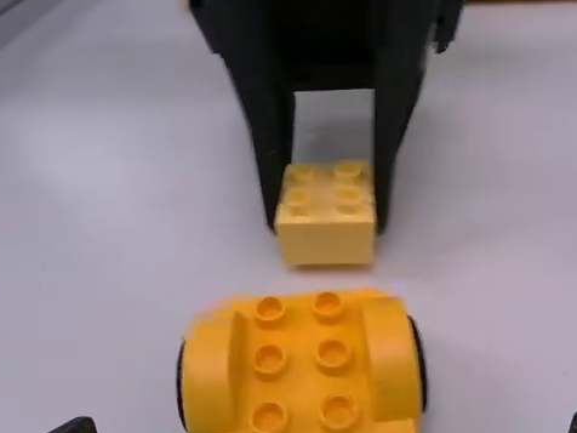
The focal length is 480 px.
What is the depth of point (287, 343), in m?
0.13
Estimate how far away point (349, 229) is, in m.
0.16
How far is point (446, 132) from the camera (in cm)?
23.1
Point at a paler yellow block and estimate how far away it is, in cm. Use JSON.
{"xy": [325, 214], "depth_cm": 15.7}
